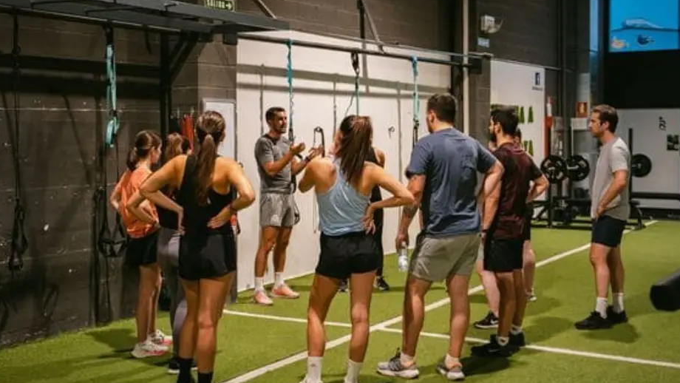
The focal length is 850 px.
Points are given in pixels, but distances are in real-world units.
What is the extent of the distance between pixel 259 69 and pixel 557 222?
679 cm

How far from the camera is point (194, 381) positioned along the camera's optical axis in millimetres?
4870

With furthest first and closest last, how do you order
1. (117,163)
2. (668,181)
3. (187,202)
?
(668,181) > (117,163) > (187,202)

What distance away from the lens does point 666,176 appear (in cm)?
1481

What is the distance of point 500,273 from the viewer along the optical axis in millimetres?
5464

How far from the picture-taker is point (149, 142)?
17.9 feet

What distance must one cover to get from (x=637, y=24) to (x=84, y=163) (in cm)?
1251

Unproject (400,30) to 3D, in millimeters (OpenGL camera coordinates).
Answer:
(753, 2010, -10574)

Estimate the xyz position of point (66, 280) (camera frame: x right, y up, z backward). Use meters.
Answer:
(-2.03, -0.66, -6.32)

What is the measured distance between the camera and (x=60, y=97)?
245 inches

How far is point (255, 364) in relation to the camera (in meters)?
5.43

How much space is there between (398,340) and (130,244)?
2000mm

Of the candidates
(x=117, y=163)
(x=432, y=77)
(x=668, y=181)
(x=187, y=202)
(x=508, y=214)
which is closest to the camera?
(x=187, y=202)

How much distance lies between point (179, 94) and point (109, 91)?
0.83 meters

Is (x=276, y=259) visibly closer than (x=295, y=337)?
No

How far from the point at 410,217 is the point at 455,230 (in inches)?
10.7

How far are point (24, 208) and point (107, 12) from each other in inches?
59.9

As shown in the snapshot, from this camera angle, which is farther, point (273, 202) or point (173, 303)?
point (273, 202)

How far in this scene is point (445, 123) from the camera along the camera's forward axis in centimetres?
492

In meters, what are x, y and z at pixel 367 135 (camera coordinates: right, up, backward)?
(0.15, 0.30, -4.53)

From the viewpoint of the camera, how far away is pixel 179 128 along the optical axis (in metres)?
7.07

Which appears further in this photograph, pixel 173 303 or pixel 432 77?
pixel 432 77

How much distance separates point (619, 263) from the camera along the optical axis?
6290 millimetres
